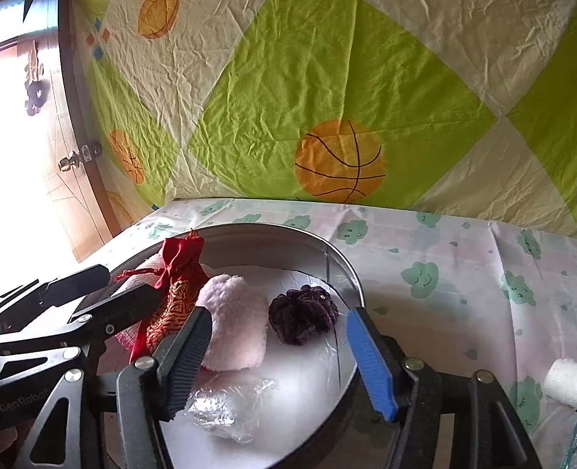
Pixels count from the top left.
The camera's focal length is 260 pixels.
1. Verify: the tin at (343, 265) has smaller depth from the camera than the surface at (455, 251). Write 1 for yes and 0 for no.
1
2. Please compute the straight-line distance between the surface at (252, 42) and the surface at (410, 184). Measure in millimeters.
325 mm
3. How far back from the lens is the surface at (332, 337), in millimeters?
205 mm
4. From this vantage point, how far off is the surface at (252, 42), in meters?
0.32 m
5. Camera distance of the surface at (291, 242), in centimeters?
26 cm
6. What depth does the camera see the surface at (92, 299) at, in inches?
8 in
